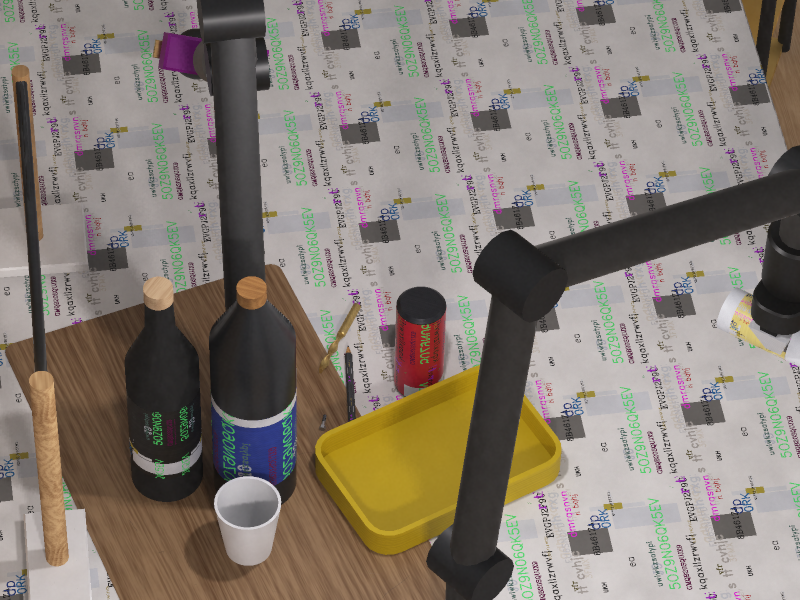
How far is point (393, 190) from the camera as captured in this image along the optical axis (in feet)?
13.14

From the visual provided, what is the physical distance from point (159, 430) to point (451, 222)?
20.49 inches

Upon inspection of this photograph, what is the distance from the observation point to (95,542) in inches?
144.55

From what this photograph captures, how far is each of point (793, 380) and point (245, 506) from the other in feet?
2.06

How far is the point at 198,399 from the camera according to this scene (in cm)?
362.2

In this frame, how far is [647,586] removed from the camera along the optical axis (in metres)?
3.65

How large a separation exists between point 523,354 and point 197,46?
720 mm

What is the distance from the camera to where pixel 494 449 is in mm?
3290

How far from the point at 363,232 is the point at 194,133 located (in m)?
0.25

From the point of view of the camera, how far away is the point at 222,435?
3.62m

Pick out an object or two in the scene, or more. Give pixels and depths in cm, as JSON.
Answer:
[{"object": "cup", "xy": [248, 518], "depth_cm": 367.3}, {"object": "can", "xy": [419, 339], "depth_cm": 372.4}]

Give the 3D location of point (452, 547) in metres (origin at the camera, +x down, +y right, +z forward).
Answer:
(0.240, 0.051, 3.409)

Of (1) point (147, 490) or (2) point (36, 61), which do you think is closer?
(1) point (147, 490)

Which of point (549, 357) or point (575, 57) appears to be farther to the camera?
point (575, 57)

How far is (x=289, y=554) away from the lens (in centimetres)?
366.6

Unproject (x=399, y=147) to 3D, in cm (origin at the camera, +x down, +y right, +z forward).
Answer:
(-17.5, -0.1, 404.9)

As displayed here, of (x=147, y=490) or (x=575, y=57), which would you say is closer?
(x=147, y=490)

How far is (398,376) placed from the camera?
12.433ft
